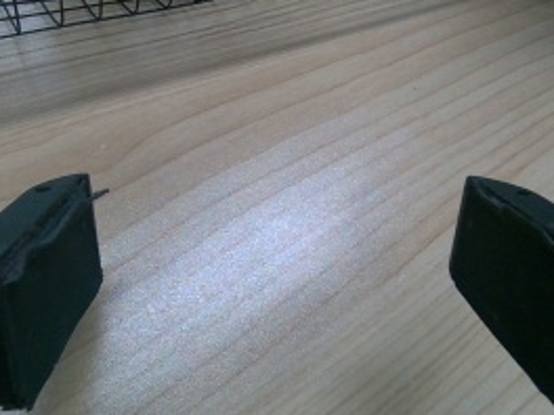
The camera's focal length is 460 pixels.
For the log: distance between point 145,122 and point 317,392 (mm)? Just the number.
93
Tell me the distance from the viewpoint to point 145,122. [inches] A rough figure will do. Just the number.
6
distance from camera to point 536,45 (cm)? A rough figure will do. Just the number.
23
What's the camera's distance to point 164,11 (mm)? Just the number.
172
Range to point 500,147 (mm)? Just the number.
175
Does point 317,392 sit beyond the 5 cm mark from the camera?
yes
